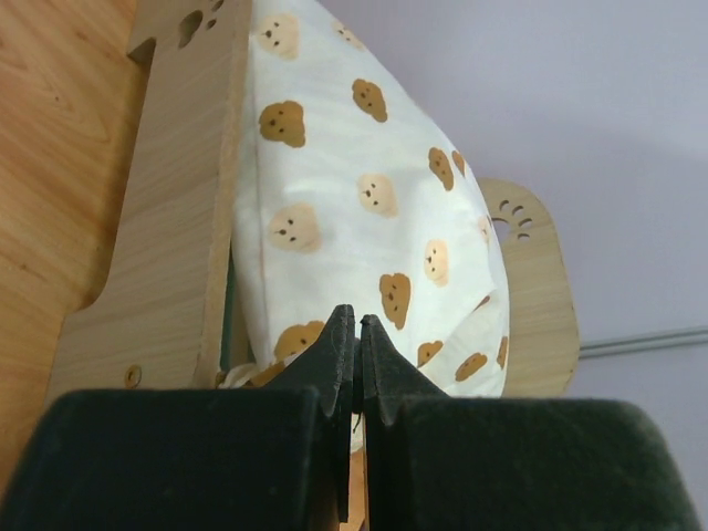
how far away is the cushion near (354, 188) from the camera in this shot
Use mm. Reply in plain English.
From the viewpoint of this photo, the cushion near (354, 188) is 306mm away.
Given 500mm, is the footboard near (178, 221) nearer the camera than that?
yes
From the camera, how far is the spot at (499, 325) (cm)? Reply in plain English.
In this image, the depth of the spot at (499, 325) is roughly 44.4cm.
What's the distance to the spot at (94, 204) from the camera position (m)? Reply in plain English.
Measured from the camera, the spot at (94, 204) is 0.327m away.
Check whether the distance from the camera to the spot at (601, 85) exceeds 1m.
no
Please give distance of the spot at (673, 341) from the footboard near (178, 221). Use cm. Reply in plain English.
The distance separating the spot at (673, 341) and the footboard near (178, 221) is roughly 102.5cm.
